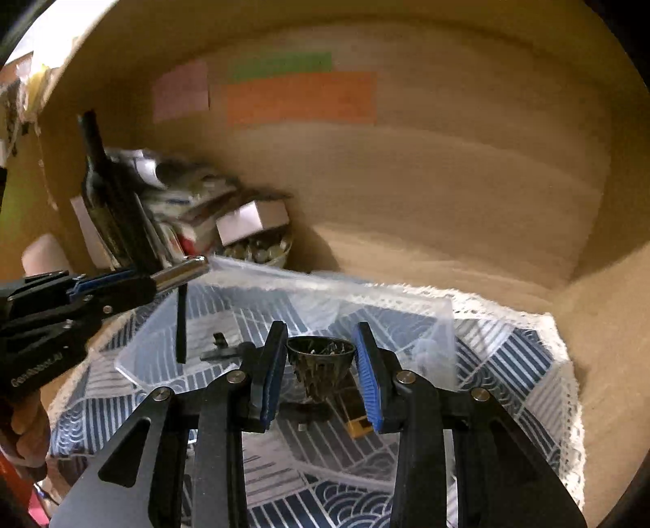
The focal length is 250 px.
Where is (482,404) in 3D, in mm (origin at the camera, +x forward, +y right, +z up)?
(62, 55, -46)

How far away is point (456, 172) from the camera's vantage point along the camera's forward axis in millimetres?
232

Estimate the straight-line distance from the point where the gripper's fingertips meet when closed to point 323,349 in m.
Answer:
0.006

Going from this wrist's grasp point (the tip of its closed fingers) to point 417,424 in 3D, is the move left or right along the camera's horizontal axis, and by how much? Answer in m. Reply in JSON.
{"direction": "right", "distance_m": 0.026}

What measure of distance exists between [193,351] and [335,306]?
17.4cm

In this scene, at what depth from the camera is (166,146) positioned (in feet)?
1.139

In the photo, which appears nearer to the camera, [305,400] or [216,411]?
[216,411]

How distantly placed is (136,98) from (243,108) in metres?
0.276

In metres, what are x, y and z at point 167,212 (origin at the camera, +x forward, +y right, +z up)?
(0.265, -0.190, 0.070)

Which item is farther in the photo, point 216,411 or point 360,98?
point 360,98

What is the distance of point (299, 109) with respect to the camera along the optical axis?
253mm

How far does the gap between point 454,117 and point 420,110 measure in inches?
1.45

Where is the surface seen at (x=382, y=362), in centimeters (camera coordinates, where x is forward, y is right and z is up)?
(8.7, 2.4, -3.5)

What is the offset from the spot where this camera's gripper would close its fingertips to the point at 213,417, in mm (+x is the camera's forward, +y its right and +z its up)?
(-69, -33, -8)

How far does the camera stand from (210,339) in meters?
0.259

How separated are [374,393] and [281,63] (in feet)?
1.065

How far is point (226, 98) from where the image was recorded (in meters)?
0.268

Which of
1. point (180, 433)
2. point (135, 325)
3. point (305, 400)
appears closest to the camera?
point (180, 433)

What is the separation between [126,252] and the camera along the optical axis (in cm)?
26.1

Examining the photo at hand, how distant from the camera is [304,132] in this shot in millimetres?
270

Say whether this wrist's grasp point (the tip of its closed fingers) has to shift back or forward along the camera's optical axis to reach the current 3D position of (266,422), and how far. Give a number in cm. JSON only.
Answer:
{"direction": "back", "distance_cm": 6.1}

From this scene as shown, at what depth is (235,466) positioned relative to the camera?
0.047 m

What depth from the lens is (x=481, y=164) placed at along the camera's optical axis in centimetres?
21.3

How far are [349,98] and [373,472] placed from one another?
359mm

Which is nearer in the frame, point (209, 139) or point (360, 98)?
point (360, 98)

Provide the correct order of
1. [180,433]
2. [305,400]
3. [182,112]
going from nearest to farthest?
[180,433] < [305,400] < [182,112]

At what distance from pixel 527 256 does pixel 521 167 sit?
0.119 meters
